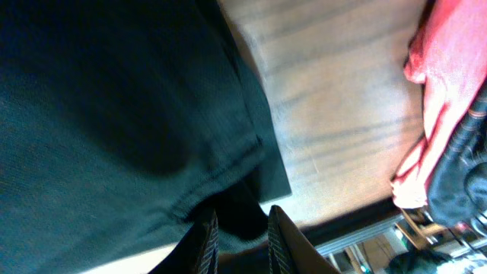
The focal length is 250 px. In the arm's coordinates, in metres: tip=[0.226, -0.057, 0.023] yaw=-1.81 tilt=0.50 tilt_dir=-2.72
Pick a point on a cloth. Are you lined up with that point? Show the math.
Cloth: pixel (447, 62)
Going straight down, the gripper lands at: (219, 162)
Error right in the image ~ 0.096 m
Error up in the image ~ 0.042 m
Image right, in the arm's axes = (cos(yaw), sin(yaw)) = (cos(-1.81), sin(-1.81)) = (-0.237, -0.972)
Image up, in the arm's axes = (-sin(yaw), cos(yaw)) = (0.972, -0.237)
Move = error right * image right + error up * image up = 0.096 * (-0.237, -0.972) + 0.042 * (0.972, -0.237) = (0.018, -0.103) m
Target = tip + move = (0.226, -0.057) + (0.018, -0.103) = (0.244, -0.160) m
Length of the move = sqrt(0.018**2 + (-0.103)**2) = 0.105 m
Lined up (within 0.02 m)? 0.105 >= 0.02, so no
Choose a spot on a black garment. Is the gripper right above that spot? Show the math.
Black garment: pixel (138, 138)
Going straight down, the gripper lands at: (219, 162)
Error right in the image ~ -0.029 m
Error up in the image ~ 0.026 m
Image right, in the arm's axes = (cos(yaw), sin(yaw)) = (cos(-1.81), sin(-1.81)) = (-0.237, -0.972)
Image up, in the arm's axes = (-sin(yaw), cos(yaw)) = (0.972, -0.237)
Move = error right * image right + error up * image up = -0.029 * (-0.237, -0.972) + 0.026 * (0.972, -0.237) = (0.032, 0.022) m
Target = tip + move = (0.226, -0.057) + (0.032, 0.022) = (0.258, -0.035) m
Length of the move = sqrt(0.032**2 + 0.022**2) = 0.039 m
Lined up (within 0.02 m)? 0.039 >= 0.02, so no
